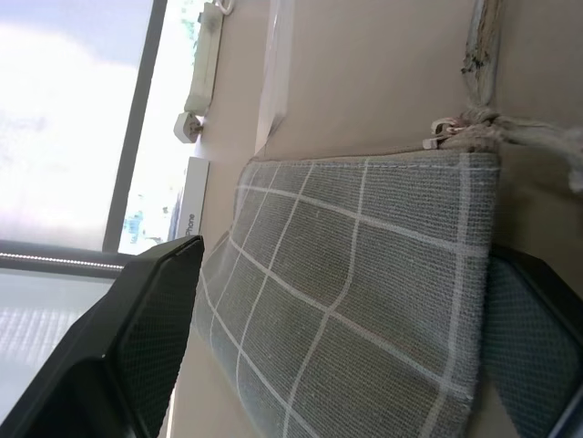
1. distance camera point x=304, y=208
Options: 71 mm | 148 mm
148 mm
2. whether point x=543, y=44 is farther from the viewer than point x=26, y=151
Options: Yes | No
No
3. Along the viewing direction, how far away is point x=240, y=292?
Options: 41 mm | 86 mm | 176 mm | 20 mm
176 mm
